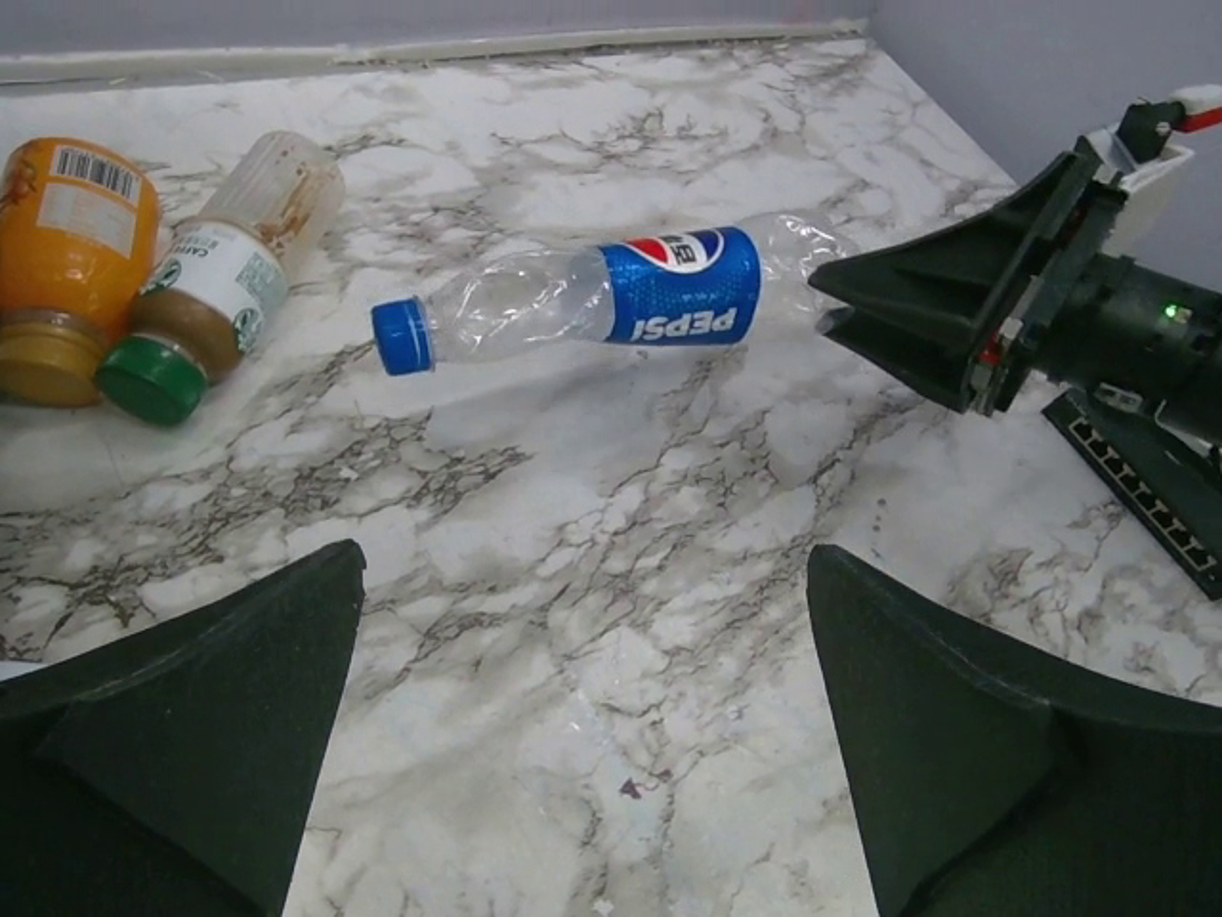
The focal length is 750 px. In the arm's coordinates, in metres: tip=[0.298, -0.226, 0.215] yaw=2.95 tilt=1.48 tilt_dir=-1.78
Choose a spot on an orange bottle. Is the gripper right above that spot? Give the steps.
Orange bottle: at (79, 209)
Going straight down, the gripper lands at: (474, 777)
Offset right in the image ≈ -0.207 m
Offset up in the image ≈ 0.213 m
Image right, in the arm's axes = (cos(yaw), sin(yaw)) = (cos(2.95), sin(2.95)) = (-0.982, 0.190)
Image up, in the arm's axes = (-sin(yaw), cos(yaw)) = (-0.190, -0.982)
Move = offset right * image right + offset up * image up = -0.207 * (-0.982, 0.190) + 0.213 * (-0.190, -0.982) = (0.163, -0.248) m
Target = tip + move = (0.298, -0.226) + (0.163, -0.248) = (0.461, -0.474) m
Distance to move = sqrt(0.163^2 + (-0.248)^2) = 0.297 m
Lined up (within 0.02 m)? 0.297 >= 0.02, so no
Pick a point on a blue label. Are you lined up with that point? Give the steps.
Blue label: at (684, 287)
Going straight down, the gripper lands at: (474, 777)
Offset right in the image ≈ 0.063 m
Offset up in the image ≈ 0.192 m
Image right, in the arm's axes = (cos(yaw), sin(yaw)) = (cos(2.95), sin(2.95)) = (-0.982, 0.190)
Image up, in the arm's axes = (-sin(yaw), cos(yaw)) = (-0.190, -0.982)
Move = offset right * image right + offset up * image up = 0.063 * (-0.982, 0.190) + 0.192 * (-0.190, -0.982) = (-0.098, -0.177) m
Target = tip + move = (0.298, -0.226) + (-0.098, -0.177) = (0.200, -0.403) m
Distance to move = sqrt((-0.098)^2 + (-0.177)^2) = 0.202 m
Lined up (within 0.02 m)? 0.202 >= 0.02, so no
